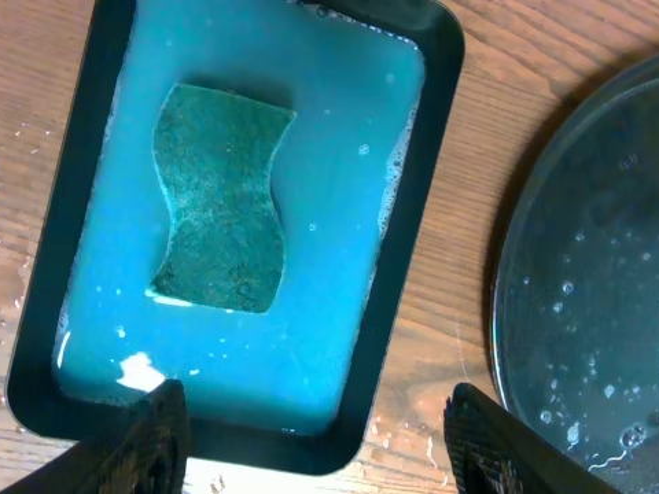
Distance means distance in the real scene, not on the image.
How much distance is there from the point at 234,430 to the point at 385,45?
0.832 feet

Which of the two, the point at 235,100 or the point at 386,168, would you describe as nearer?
the point at 235,100

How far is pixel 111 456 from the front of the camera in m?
0.062

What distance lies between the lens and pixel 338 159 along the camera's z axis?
274 mm

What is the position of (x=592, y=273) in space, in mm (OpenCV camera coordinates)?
(184, 19, 316)

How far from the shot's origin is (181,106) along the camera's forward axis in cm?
22.9

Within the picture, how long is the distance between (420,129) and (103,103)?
0.601ft

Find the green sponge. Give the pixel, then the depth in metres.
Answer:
(223, 199), 0.241 metres

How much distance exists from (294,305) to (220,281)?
5.3cm

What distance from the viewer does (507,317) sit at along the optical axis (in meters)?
0.303

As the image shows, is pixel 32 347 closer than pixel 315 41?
Yes

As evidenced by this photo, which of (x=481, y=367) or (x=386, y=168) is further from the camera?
(x=481, y=367)

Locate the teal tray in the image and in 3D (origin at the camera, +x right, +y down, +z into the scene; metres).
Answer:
(348, 316), at (0.012, 0.044, 0.283)

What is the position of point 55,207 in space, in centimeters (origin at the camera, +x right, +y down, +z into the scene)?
(-13.7, -2.0, 21.8)

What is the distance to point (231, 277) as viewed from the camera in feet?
0.800

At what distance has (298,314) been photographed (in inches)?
10.86

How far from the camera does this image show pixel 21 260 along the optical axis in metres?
0.242

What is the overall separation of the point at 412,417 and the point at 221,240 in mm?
175

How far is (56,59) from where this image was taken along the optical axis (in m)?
0.239
